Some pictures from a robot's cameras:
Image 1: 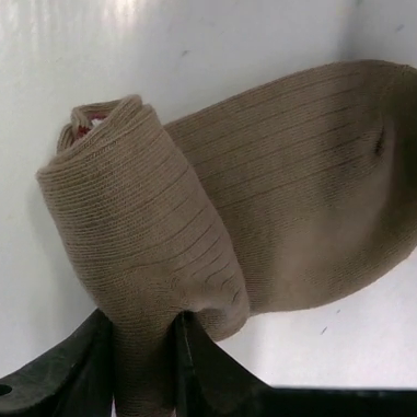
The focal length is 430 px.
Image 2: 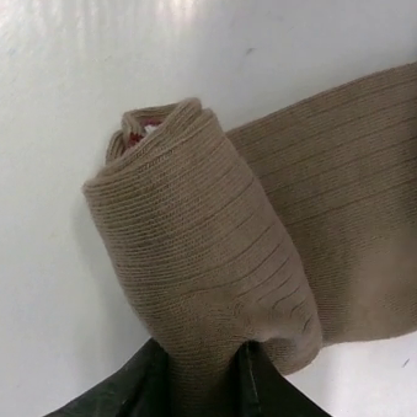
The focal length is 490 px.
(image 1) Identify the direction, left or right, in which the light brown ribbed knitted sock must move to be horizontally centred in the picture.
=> left
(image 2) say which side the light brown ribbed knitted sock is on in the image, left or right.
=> right
